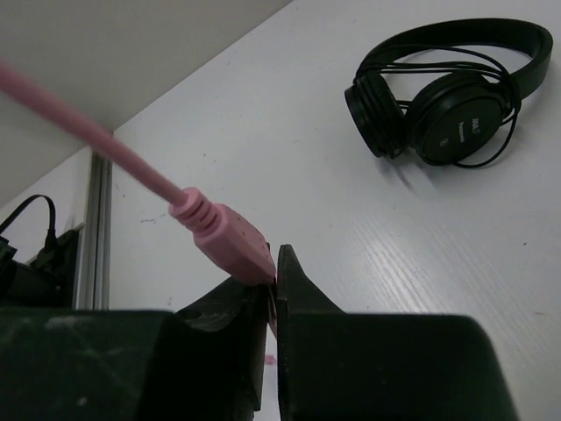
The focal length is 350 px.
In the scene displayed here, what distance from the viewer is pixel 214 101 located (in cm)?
49.9

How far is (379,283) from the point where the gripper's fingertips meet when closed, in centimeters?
13.7

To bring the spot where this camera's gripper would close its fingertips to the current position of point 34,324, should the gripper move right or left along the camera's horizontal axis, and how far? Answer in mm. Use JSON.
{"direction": "left", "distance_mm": 19}

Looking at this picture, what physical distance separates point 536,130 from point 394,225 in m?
0.13

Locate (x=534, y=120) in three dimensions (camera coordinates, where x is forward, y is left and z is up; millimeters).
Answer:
(266, -193, 68)

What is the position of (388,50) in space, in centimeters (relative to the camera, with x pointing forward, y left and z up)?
(34.5, -10.2, 15.9)

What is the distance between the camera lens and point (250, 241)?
95mm

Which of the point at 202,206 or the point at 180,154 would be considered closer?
the point at 202,206

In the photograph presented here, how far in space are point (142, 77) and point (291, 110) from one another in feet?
0.99

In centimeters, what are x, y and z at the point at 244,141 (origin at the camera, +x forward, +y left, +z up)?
(41.9, 5.3, 8.1)

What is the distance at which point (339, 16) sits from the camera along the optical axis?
1.520 feet

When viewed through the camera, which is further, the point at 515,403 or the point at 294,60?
the point at 294,60

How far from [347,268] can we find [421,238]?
0.201 feet

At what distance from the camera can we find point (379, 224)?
0.28 metres

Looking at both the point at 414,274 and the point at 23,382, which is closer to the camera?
the point at 23,382

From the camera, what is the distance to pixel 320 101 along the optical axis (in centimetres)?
39.4

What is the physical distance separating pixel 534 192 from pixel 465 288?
0.280 ft

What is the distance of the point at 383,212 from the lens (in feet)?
0.94

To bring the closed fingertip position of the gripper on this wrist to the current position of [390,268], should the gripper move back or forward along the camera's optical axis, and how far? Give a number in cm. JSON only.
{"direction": "forward", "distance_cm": 11.1}

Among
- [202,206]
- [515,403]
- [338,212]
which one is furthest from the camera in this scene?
[338,212]

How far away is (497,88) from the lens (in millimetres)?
234

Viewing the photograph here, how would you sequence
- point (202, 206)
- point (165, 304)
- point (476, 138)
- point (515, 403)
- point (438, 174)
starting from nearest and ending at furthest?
point (202, 206), point (515, 403), point (476, 138), point (438, 174), point (165, 304)

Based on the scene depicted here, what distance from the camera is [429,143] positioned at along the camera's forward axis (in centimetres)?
25.2

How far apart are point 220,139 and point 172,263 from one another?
171 mm

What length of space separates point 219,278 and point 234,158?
0.495 feet

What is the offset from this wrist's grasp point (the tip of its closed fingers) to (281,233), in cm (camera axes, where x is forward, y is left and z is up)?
(17.4, 0.0, -0.5)

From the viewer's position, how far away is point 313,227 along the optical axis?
0.31m
